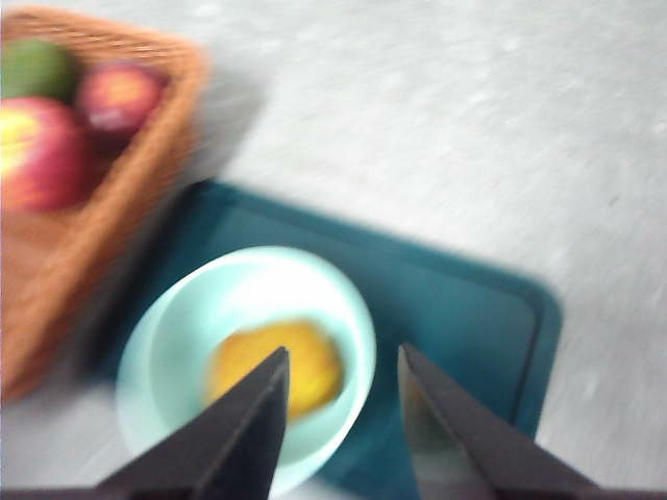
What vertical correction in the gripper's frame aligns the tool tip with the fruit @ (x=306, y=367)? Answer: 7.3cm down
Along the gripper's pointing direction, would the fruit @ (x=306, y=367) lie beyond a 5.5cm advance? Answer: yes
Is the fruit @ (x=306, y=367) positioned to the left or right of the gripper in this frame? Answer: left
